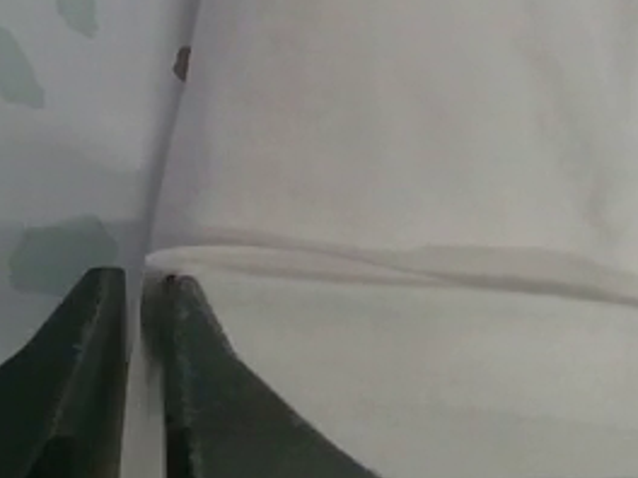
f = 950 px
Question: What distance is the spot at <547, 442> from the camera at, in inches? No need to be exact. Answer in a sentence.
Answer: The range from the camera to the spot at <547, 442> is 8 inches.

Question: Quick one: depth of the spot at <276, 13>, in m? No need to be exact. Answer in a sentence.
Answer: The spot at <276, 13> is at a depth of 0.17 meters.

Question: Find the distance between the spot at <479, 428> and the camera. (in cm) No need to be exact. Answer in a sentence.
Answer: From the viewpoint of this photo, the spot at <479, 428> is 20 centimeters away.

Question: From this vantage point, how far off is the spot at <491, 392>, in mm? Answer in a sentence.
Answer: From where the picture was taken, the spot at <491, 392> is about 202 millimeters away.

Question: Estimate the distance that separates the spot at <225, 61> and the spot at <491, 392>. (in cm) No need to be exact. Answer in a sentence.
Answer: The distance from the spot at <225, 61> to the spot at <491, 392> is 9 centimeters.

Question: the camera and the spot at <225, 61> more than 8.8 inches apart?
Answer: No.

